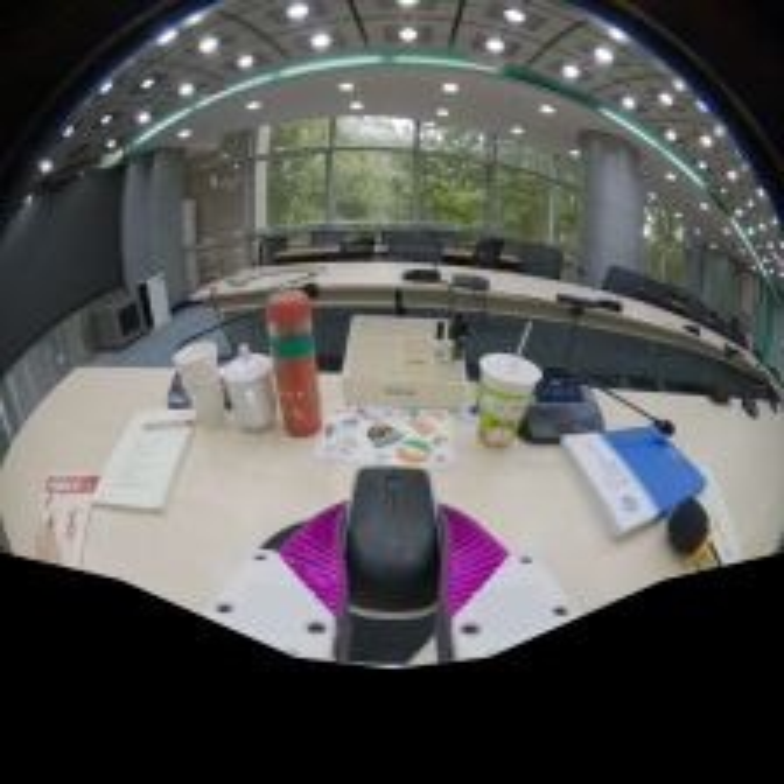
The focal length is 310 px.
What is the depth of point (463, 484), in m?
0.40
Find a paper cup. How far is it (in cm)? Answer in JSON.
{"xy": [509, 397], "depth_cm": 39.7}
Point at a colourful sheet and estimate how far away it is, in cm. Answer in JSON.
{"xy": [386, 439], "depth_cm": 48.2}
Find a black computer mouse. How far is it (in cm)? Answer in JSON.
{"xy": [390, 554], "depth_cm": 10.8}
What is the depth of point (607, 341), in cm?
185.7
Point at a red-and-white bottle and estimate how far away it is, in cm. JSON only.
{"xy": [295, 362], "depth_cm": 41.6}
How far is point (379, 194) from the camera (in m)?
4.18
